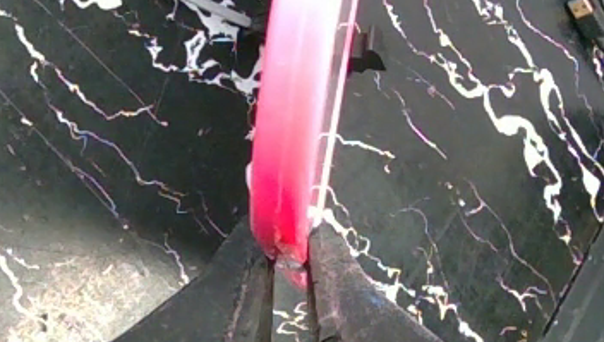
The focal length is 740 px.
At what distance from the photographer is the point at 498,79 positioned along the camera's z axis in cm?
44.7

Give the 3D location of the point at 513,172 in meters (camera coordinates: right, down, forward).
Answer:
(0.128, 0.001, 0.450)

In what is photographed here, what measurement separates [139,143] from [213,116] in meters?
0.04

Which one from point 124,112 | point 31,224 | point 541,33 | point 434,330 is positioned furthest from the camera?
point 541,33

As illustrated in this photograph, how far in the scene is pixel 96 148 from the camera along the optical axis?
0.997ft

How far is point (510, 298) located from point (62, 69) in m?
0.29

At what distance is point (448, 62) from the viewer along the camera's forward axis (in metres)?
0.42

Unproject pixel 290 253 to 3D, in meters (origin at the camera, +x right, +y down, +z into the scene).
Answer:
(-0.002, 0.013, 0.120)

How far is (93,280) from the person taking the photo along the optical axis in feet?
0.99

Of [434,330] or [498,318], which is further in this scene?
[498,318]

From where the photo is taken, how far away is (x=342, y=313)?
95 mm

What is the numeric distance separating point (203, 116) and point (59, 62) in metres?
0.07

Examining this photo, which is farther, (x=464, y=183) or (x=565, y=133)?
(x=565, y=133)

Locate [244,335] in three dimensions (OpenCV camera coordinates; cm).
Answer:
(-0.7, 2.0, 9.2)

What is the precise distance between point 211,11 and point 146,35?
34mm

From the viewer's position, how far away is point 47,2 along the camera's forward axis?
29.5cm

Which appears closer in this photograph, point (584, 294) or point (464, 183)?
point (464, 183)

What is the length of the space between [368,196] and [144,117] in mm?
126

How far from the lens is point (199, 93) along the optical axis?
332mm

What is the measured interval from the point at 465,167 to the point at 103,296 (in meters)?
0.22

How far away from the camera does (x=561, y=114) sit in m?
0.48

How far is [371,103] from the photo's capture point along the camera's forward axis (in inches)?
15.33

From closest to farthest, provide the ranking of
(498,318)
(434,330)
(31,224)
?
(31,224)
(434,330)
(498,318)
